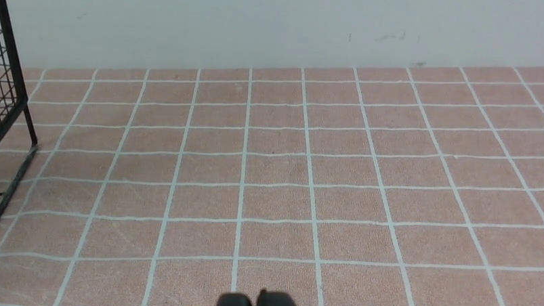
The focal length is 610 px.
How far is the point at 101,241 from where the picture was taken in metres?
0.398

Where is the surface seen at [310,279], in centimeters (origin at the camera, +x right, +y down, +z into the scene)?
(2.4, 7.8, 37.5)

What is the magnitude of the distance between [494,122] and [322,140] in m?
0.152

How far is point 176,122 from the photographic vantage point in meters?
0.530

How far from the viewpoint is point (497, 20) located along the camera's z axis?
0.602m

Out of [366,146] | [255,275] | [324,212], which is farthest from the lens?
[366,146]

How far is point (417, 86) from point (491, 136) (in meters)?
0.098

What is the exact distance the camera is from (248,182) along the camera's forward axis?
1.505 feet

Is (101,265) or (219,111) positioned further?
(219,111)

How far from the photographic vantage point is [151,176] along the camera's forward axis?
46.2cm

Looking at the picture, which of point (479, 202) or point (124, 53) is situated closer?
point (479, 202)

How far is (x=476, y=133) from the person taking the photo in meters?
0.526

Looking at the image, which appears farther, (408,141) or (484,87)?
(484,87)

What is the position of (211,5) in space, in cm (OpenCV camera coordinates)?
(-5.7, -13.8, 57.9)

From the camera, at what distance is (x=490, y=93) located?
58.4cm

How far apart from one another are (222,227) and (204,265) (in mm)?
39

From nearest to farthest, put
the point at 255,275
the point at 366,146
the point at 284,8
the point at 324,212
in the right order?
the point at 255,275, the point at 324,212, the point at 366,146, the point at 284,8

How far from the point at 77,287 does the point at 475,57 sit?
446 millimetres

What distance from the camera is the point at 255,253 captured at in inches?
15.51

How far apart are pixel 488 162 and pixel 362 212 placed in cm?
12.3

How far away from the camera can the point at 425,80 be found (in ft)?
1.980

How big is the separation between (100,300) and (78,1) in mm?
325

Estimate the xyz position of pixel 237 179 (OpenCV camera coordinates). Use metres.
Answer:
(-0.026, 0.020, 0.462)
